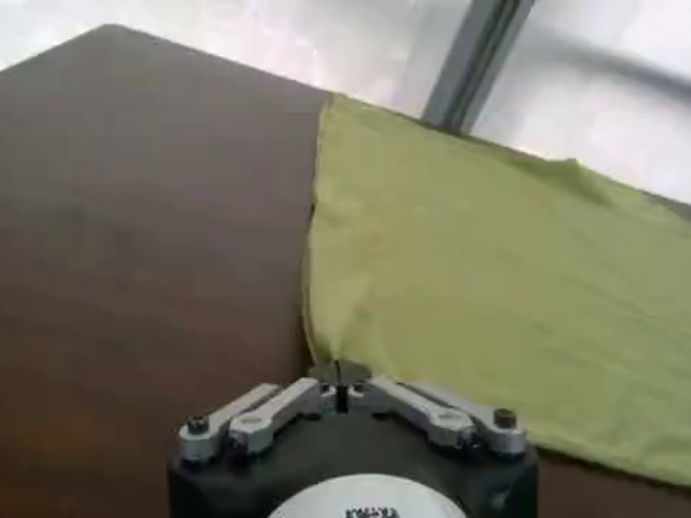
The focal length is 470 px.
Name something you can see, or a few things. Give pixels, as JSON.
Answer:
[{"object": "T-shirt", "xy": [501, 283]}]

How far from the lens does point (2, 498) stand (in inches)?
6.91

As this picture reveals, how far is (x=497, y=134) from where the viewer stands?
0.748 meters

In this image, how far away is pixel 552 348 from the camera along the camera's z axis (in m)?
0.359

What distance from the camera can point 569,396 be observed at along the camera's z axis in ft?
1.072
